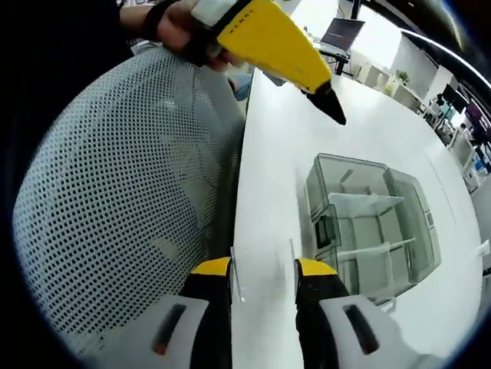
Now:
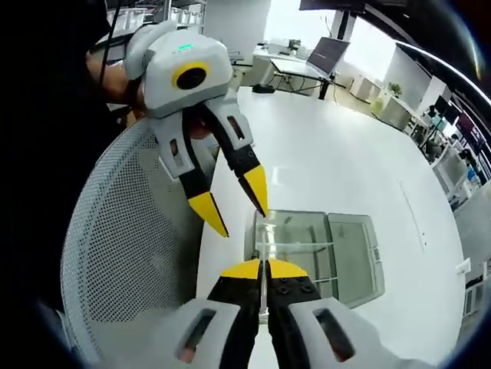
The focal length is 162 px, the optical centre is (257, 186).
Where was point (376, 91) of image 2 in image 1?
[384, 78]
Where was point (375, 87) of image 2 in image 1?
[383, 74]
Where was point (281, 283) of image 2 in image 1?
on the gripper
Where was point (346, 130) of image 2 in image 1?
[370, 102]
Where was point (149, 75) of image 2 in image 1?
moved
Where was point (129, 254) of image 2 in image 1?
[119, 219]
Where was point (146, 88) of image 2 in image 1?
moved
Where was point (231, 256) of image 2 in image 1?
[281, 223]
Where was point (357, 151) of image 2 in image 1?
[385, 122]
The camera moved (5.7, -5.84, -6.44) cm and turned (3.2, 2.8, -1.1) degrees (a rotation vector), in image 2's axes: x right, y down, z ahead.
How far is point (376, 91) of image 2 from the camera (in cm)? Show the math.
Match in image 1: (384, 78)
Lens distortion: too large to triangulate
Depth ~ 278.3 cm
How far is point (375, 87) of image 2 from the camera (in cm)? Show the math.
Match in image 1: (383, 74)
Lens distortion: too large to triangulate
Depth ~ 276.6 cm
